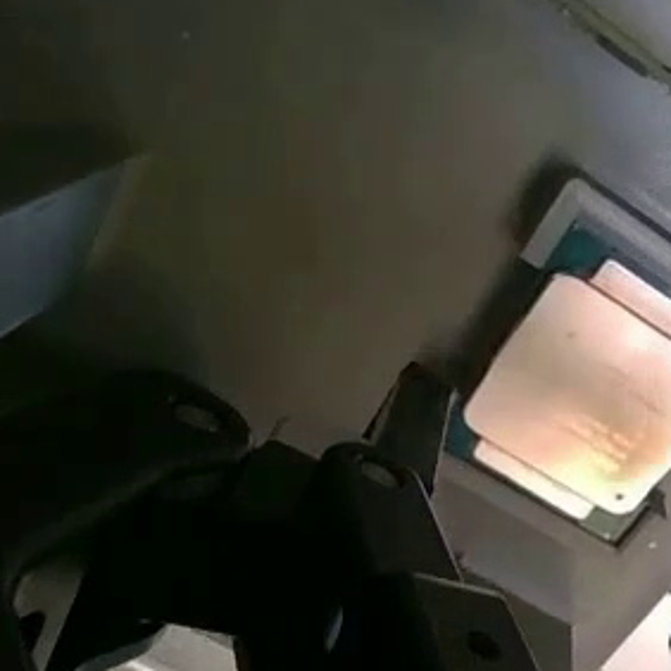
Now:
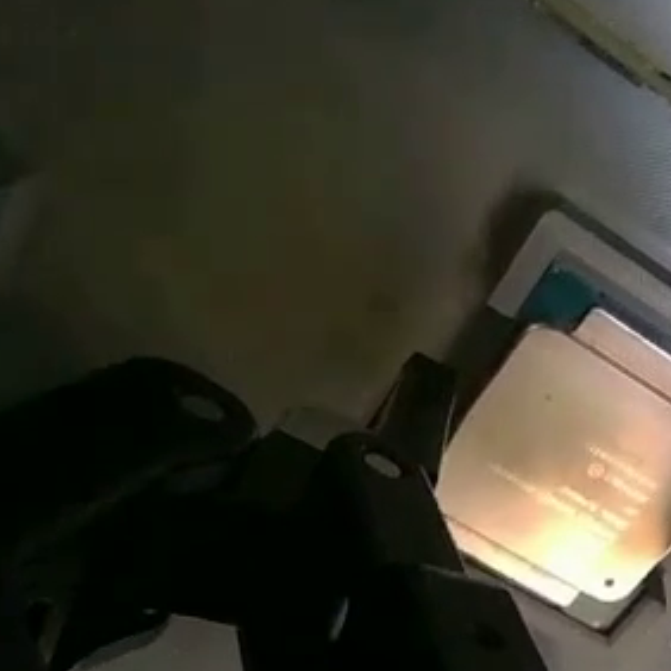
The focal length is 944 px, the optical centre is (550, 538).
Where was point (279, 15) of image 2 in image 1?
[353, 19]
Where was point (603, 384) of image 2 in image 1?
[615, 324]
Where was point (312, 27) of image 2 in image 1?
[380, 29]
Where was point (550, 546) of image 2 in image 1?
[570, 464]
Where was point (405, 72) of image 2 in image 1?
[454, 66]
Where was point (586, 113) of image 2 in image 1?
[601, 100]
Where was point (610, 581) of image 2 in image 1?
[620, 496]
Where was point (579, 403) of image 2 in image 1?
[595, 339]
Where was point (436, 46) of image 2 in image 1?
[480, 45]
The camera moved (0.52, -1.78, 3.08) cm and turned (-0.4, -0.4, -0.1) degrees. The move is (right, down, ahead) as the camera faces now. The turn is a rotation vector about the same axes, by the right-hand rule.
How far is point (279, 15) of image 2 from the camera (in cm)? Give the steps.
In image 1: (353, 19)
Lens distortion: small
Without the rotation = (353, 19) rotated by (0.4, 0.4, 0.1) degrees = (360, 11)
Disparity in x = 360 − 279 = 81 px
Pixels from centre = 360 − 550 = -190 px
Depth = (focal length × move right − pixels from centre × move ahead) / disparity = (944 × 0.52 − (-190) × 3.08) / 81 = (490.88 − (-585.2)) / 81 = 1076.08 / 81 = 13.3 cm
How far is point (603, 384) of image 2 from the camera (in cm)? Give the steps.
In image 1: (615, 324)
Lens distortion: small
Without the rotation = (615, 324) rotated by (0.4, 0.4, 0.1) degrees = (622, 317)
Disparity in y = 317 − 384 = -67 px
Pixels from centre = 317 − 538 = -221 px
Depth = (focal length × move down − pixels from centre × move ahead) / disparity = (944 × (-1.78) − (-221) × 3.08) / (-67) = (-1680.32 − (-680.68)) / (-67) = -999.64 / (-67) = 14.9 cm
